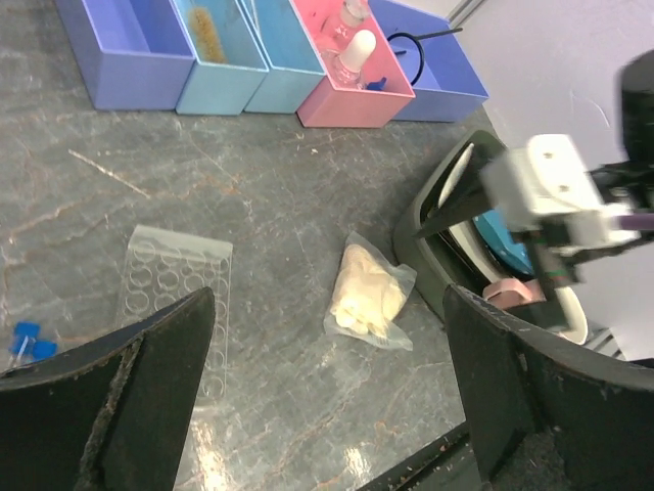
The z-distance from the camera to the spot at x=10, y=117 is 30.7 centimetres.
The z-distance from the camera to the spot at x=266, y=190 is 42.1 centimetres.
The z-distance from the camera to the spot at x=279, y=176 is 43.9 centimetres.
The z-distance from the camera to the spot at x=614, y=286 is 73.9 centimetres.
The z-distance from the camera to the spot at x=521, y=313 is 25.8 centimetres.
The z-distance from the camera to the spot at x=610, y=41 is 69.6 centimetres.
